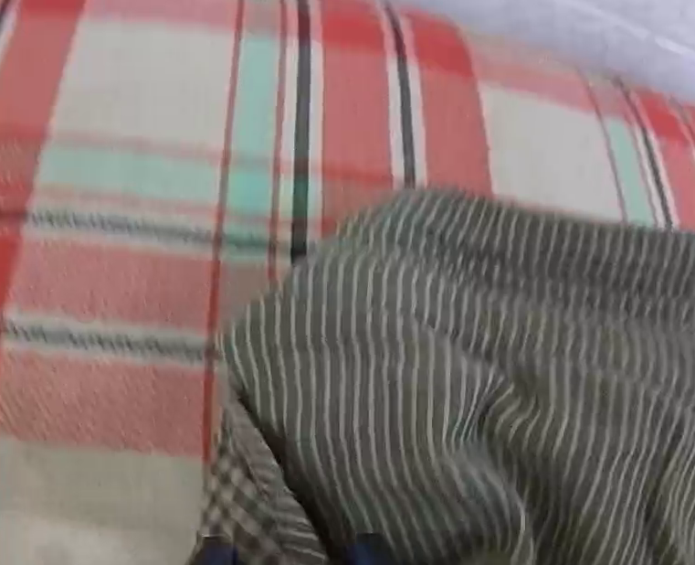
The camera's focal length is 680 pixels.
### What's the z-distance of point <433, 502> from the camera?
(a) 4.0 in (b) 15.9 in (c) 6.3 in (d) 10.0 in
(c)

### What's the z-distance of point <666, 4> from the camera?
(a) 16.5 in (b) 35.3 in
(a)

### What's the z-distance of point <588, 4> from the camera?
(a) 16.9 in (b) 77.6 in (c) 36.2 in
(a)

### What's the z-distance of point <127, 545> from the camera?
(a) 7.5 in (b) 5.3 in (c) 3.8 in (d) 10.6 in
(a)

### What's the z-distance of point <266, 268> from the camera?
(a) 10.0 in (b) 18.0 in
(a)

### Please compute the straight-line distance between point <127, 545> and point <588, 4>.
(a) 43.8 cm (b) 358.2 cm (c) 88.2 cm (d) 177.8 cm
(a)

